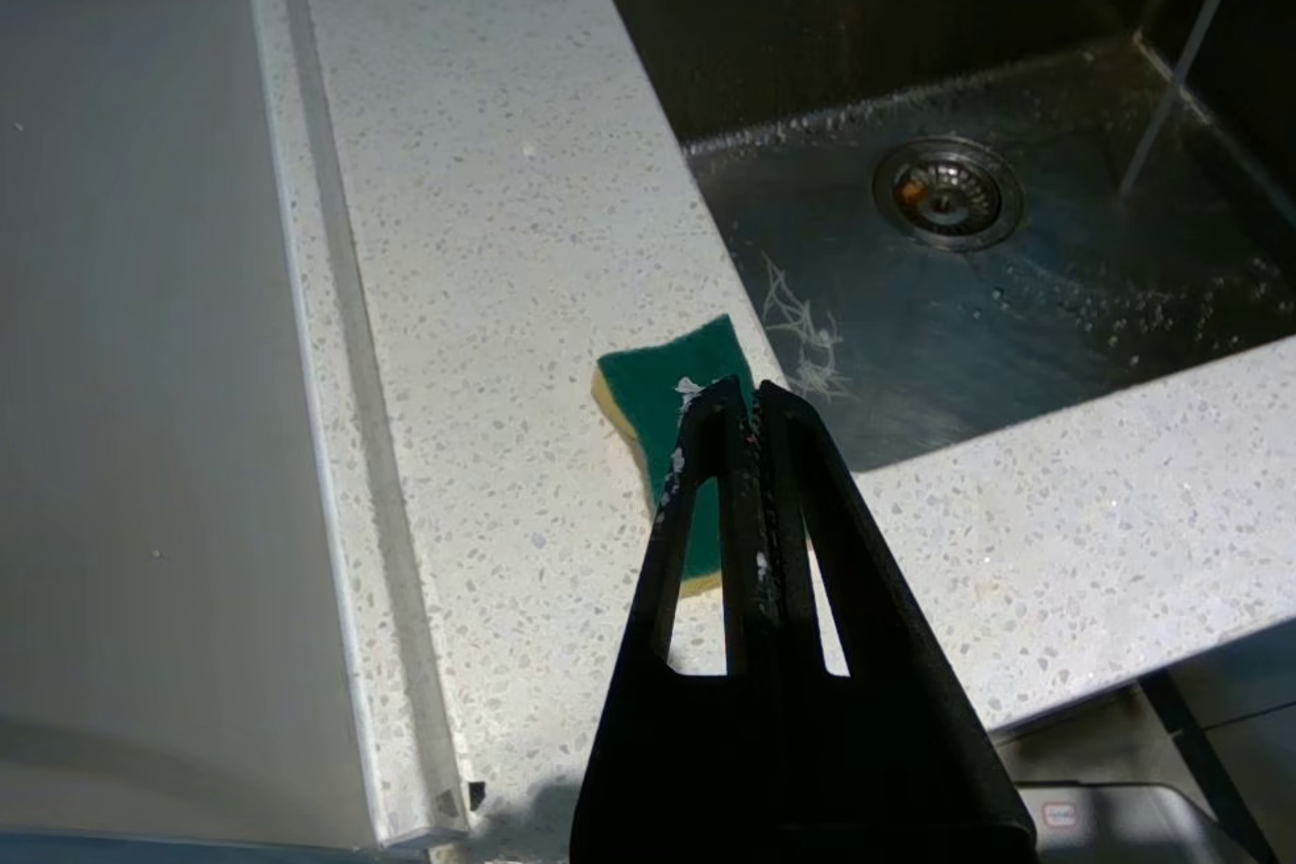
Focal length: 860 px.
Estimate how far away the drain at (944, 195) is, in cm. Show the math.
Actual size ≈ 11.1 cm
Endpoints: (874, 195), (1021, 195)
Apparent size = 1021 - 874 = 147 px
Depth = focal length × actual size / apparent size = 860 × 11.1 / 147 = 64.9 cm
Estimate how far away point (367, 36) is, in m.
0.444
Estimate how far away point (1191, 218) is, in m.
0.637
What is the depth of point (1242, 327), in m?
0.591
